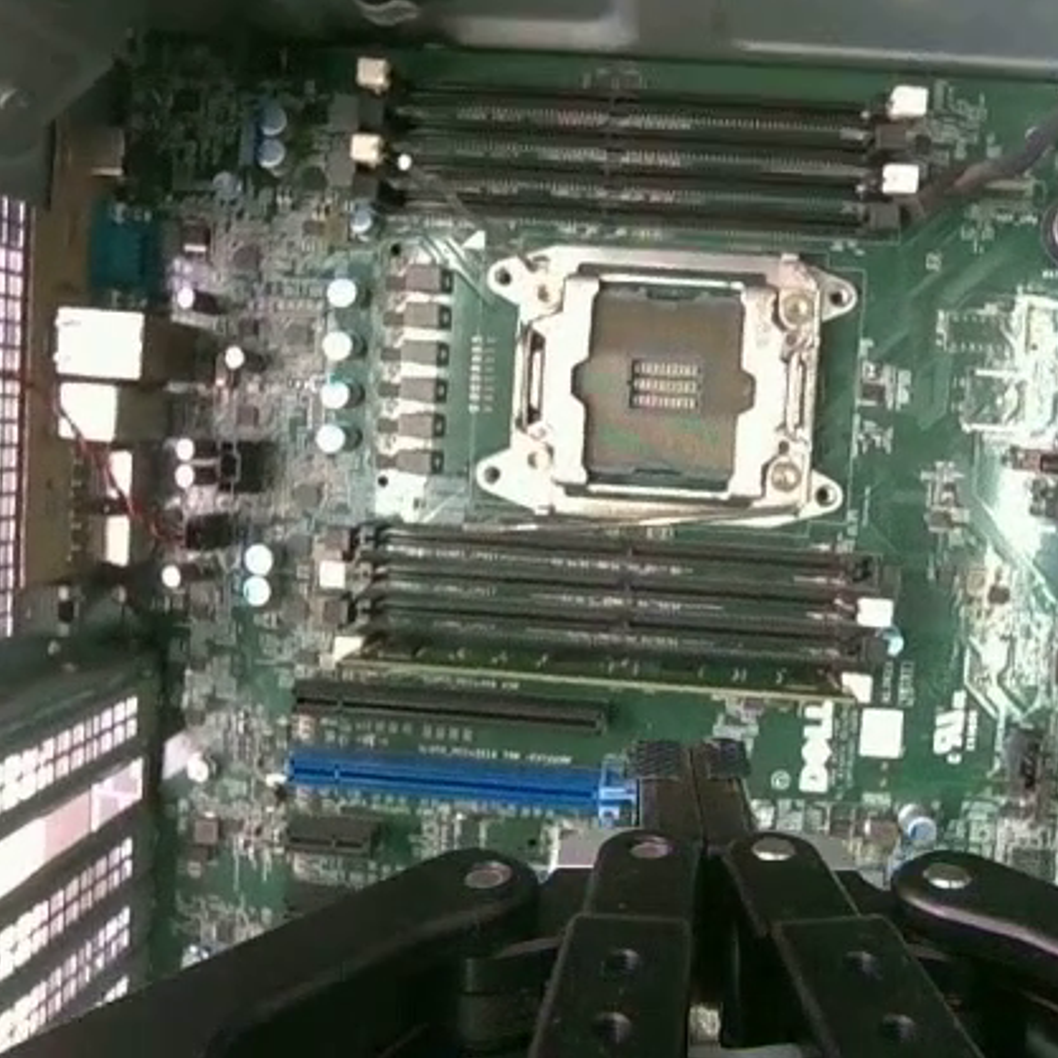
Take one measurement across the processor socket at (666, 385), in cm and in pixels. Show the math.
Actual size ≈ 8.3 cm
Edge pixels: (515, 378), (812, 393)
Size in the image = √((812 − 515)² + (393 − 378)²) = 297 px
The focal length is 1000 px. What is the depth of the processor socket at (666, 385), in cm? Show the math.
Distance from the camera = focal length × actual size ÷ size in the image = 1000 × 8.3 ÷ 297 = 27.9 cm
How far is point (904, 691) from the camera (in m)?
0.284
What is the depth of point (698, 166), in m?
0.279
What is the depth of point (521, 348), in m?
0.281
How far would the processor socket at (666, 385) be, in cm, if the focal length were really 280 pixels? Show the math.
Distance from the camera = focal length × actual size ÷ size in the image = 280 × 8.3 ÷ 297 = 7.8 cm
